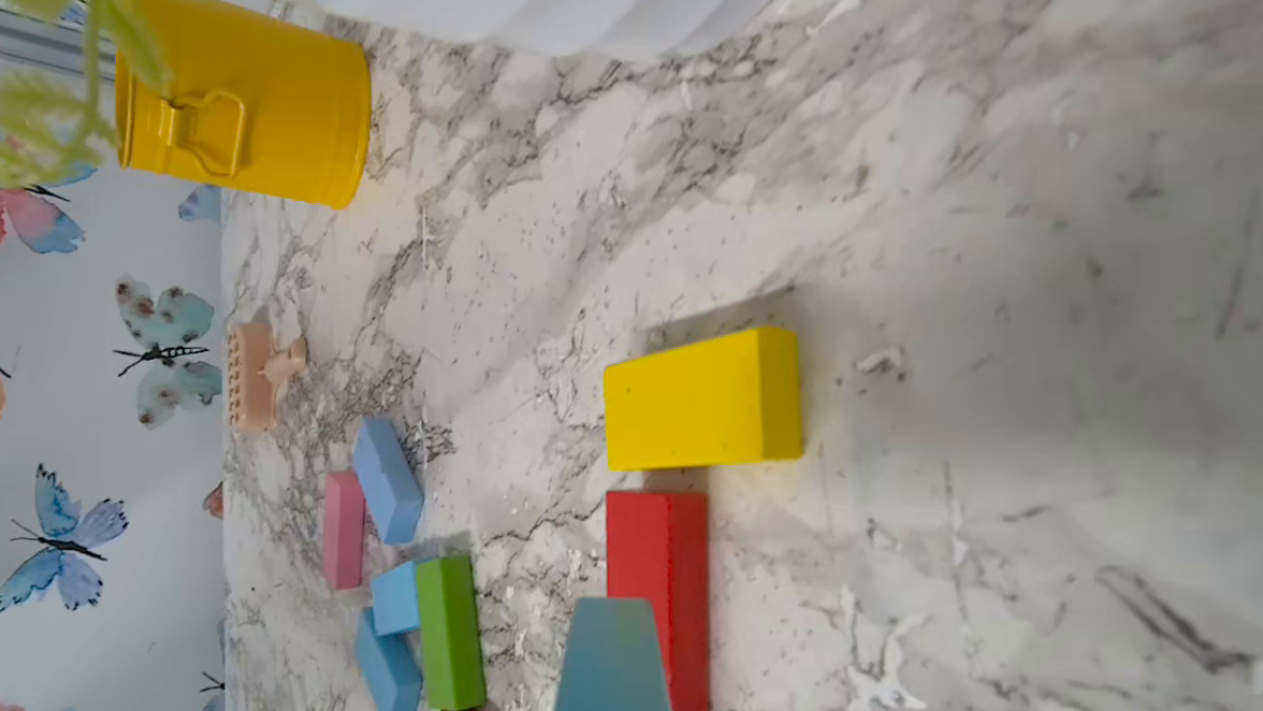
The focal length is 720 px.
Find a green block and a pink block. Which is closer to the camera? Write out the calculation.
Green block: pixel (451, 647), depth ≈ 30.6 cm
Pink block: pixel (344, 490), depth ≈ 41.6 cm
Depths: 30.6 < 41.6
Closer to the camera: green block
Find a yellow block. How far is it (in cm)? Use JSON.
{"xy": [701, 405], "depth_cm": 18.3}
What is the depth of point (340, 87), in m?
0.393
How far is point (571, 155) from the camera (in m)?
0.256
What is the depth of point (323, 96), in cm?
38.8
